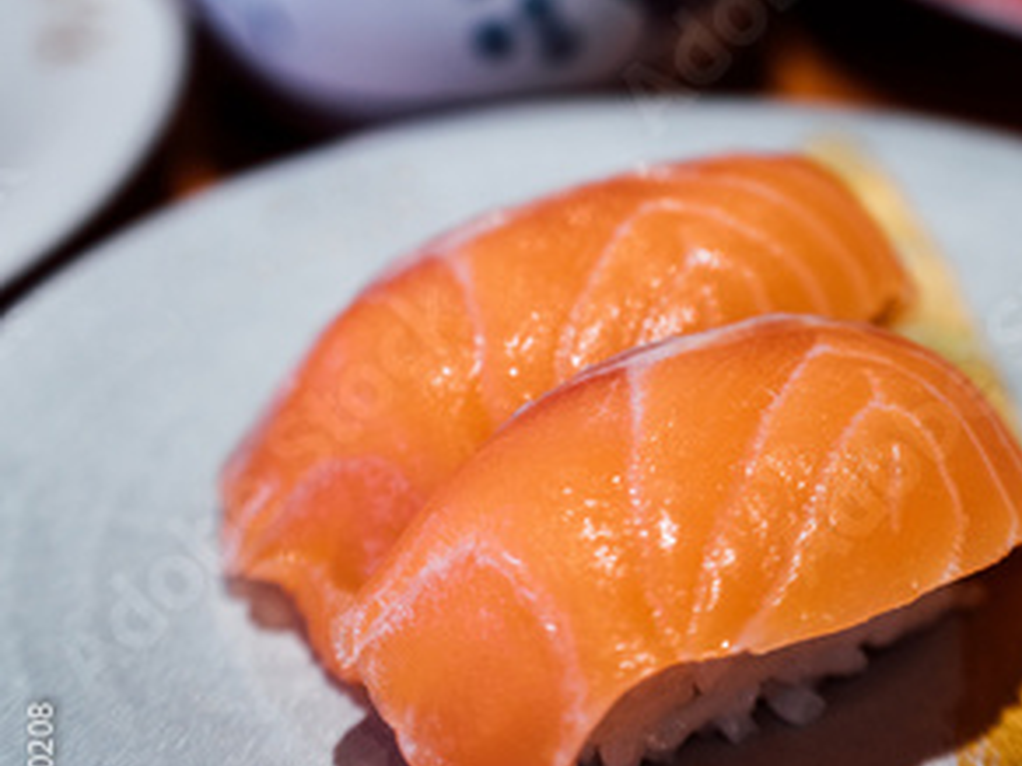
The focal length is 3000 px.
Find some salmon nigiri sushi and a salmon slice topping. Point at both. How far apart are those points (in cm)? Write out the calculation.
Salmon nigiri sushi: at (684, 557), depth ≈ 25.5 cm
Salmon slice topping: at (526, 344), depth ≈ 27.9 cm
Gap across the image ≈ 2.2 cm
Depth gap = 27.9 − 25.5 = 2.4 cm
Distance = √(gap across the image² + depth gap²) = √(2.2² + 2.4²) = 3.3 cm
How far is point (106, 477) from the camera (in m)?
0.283
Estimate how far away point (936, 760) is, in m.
0.260
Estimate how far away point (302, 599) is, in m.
0.272
